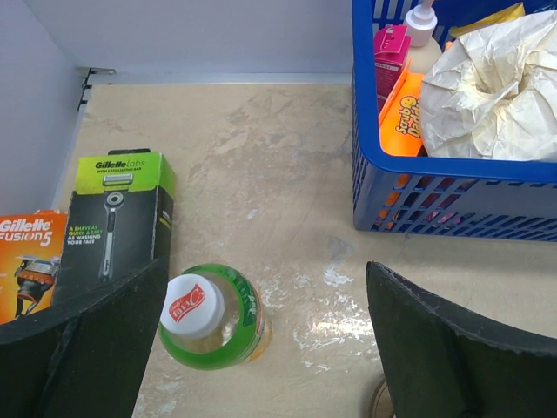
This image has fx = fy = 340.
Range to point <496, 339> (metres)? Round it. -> That's 0.07 m.
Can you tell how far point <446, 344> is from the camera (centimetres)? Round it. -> That's 8 cm.
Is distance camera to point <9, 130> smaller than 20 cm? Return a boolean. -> false
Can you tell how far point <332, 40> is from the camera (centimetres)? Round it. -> Roughly 47 cm from the viewpoint.
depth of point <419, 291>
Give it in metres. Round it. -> The camera is 0.11 m from point <419, 291>.
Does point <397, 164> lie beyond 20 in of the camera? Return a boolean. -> false
